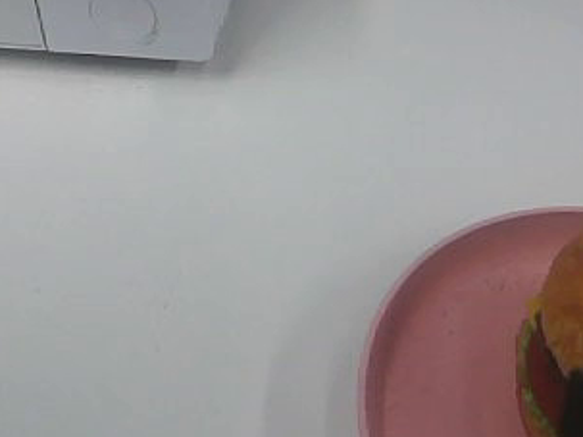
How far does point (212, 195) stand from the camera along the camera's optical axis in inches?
18.56

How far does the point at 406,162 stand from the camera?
48.7 cm

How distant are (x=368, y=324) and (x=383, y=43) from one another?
7.80 inches

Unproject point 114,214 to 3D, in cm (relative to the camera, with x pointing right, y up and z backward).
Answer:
(-8.5, 0.2, -46.2)

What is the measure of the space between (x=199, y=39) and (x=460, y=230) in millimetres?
181

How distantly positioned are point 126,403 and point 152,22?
210mm

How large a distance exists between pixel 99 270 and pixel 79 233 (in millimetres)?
25

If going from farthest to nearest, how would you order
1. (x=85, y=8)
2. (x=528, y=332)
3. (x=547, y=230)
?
(x=85, y=8) > (x=547, y=230) > (x=528, y=332)

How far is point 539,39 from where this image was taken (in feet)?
1.821

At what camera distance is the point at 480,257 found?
432 millimetres

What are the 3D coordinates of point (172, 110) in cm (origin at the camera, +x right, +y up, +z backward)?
(-6.4, 5.8, -51.3)

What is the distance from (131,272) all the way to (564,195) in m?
0.212

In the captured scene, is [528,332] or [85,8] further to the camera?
[85,8]

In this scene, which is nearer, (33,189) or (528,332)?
(528,332)

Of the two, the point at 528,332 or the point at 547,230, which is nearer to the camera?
the point at 528,332

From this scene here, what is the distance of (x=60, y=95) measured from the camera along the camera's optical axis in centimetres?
52.1

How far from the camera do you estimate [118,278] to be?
436mm

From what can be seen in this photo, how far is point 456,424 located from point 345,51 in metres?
0.241

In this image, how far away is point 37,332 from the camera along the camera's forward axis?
416 mm

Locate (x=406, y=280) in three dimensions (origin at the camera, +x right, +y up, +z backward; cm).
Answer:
(4.9, -2.6, -40.8)

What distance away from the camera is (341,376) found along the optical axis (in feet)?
1.322

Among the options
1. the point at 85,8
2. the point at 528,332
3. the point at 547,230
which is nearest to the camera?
the point at 528,332

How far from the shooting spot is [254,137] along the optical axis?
0.500 m
